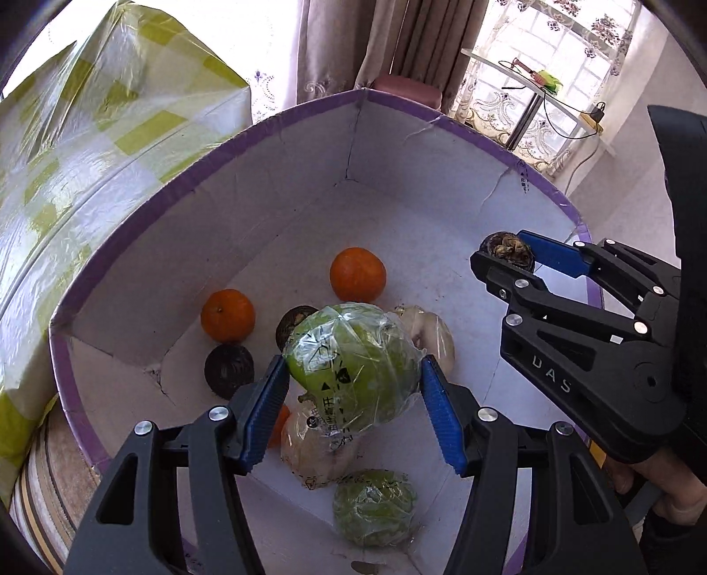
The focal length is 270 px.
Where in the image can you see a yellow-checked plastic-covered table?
(89, 146)

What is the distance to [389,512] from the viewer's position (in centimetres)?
12.6

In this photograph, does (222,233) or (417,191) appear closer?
(222,233)

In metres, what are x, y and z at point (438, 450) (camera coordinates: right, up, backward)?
(0.064, -0.120, -0.178)

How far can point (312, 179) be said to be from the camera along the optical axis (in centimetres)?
23.9

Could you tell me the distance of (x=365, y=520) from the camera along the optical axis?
124mm

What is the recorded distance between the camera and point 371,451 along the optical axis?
0.173m

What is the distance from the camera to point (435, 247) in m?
0.266

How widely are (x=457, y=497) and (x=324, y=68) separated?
110.7 centimetres

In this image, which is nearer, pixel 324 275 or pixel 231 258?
pixel 231 258

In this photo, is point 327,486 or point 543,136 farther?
point 543,136

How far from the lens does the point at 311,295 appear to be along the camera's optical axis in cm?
22.2

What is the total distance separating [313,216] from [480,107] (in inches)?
63.86

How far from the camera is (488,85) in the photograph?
1.071 meters

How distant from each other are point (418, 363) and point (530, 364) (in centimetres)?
4.6

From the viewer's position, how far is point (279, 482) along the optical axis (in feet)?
0.497

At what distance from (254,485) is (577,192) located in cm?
140.4

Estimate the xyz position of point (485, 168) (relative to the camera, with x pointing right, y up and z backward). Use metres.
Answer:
(0.120, 0.115, -0.211)

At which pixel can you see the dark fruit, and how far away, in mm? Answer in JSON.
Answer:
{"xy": [507, 250], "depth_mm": 142}
